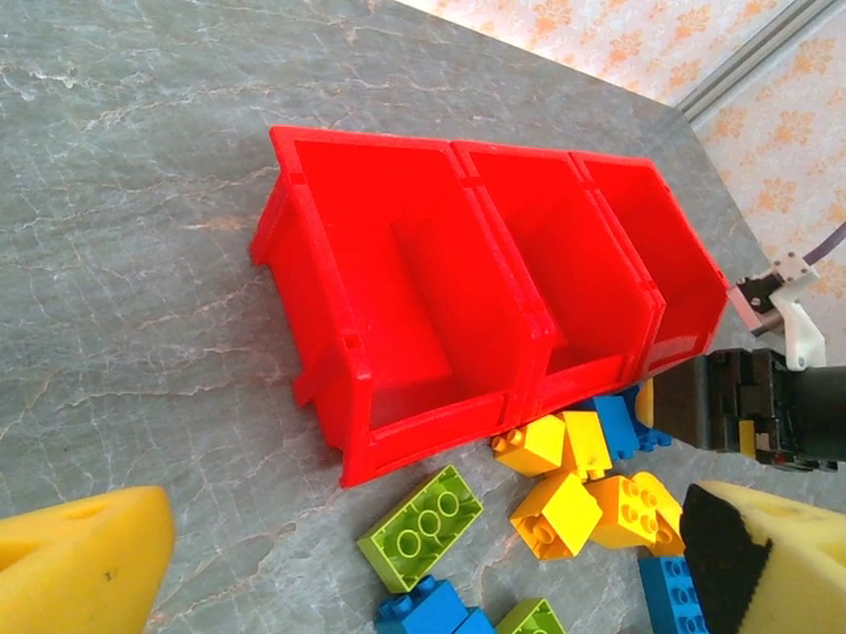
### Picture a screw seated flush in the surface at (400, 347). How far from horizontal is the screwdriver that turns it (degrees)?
89 deg

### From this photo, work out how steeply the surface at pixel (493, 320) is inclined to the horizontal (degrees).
89 deg

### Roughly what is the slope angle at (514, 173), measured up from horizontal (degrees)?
83 deg

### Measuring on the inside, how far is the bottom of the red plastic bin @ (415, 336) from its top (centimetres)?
7.7 centimeters

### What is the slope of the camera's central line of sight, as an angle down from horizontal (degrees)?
48 deg

